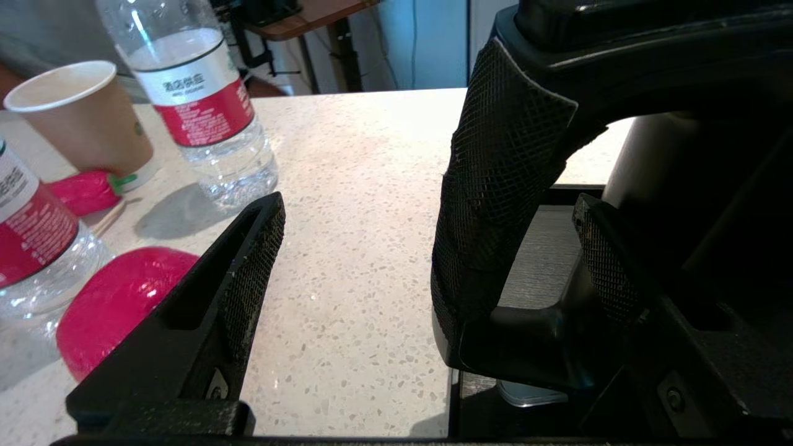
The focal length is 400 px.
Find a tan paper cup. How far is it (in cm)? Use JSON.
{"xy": [80, 115], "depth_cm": 30.7}
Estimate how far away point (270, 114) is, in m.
0.441
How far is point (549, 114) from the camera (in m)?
0.070
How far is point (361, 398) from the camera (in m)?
0.212
